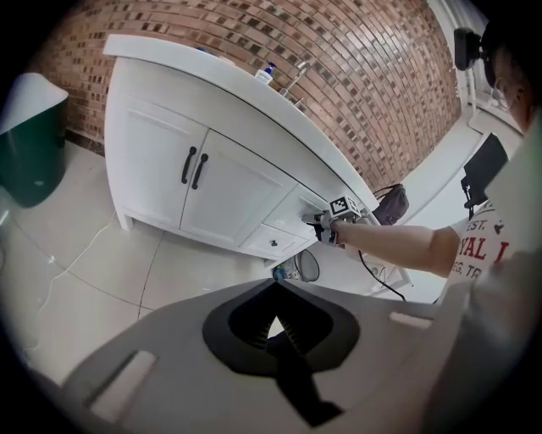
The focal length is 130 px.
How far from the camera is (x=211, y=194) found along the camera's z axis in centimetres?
39.6

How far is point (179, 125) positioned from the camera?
0.765 ft

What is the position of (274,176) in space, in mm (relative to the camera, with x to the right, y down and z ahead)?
(4, -117, 377)

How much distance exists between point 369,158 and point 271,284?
1193 mm

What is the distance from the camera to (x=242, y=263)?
2.687 ft

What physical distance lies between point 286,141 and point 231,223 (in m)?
0.363

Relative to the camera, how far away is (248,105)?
0.761 ft

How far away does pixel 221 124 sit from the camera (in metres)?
0.254

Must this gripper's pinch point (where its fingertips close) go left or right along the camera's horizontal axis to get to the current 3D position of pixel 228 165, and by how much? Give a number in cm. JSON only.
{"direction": "left", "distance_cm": 13.5}

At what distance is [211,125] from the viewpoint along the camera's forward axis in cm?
25.3

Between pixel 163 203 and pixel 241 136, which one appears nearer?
pixel 241 136

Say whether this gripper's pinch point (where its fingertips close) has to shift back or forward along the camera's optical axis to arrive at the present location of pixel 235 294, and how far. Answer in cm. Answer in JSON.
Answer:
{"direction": "back", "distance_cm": 3.3}

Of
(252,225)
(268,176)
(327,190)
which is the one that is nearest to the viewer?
(268,176)

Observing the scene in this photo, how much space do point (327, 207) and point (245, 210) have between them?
0.321 meters

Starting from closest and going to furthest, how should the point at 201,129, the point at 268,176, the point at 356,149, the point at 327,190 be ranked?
the point at 201,129, the point at 268,176, the point at 327,190, the point at 356,149

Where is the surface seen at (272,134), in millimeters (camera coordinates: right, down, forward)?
(-3, -201, 287)

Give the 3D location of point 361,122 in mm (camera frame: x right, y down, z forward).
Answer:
(586, -622, 644)

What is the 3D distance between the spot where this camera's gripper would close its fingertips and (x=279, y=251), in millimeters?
614

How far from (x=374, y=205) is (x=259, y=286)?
0.592 m

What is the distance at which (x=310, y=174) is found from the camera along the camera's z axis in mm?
379

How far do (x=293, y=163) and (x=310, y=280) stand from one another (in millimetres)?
749

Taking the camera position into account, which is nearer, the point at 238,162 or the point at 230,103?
the point at 230,103

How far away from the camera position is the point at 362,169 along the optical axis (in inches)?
35.87

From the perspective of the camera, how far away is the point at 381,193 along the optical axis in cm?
108.1

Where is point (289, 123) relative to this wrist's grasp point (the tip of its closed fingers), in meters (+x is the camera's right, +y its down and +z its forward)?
(0.026, -0.251, 0.129)

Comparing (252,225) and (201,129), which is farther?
(252,225)

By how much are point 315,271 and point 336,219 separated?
63.1cm
